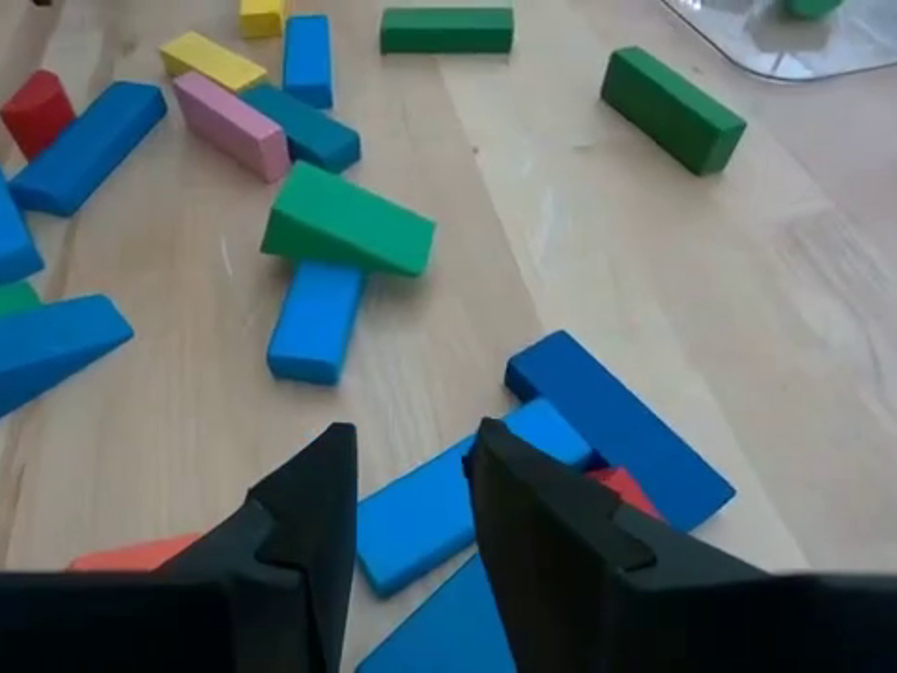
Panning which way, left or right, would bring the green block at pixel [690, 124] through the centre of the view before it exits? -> right
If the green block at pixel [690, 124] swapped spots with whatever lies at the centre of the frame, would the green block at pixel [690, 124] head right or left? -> left
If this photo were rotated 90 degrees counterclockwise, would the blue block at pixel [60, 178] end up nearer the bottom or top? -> bottom
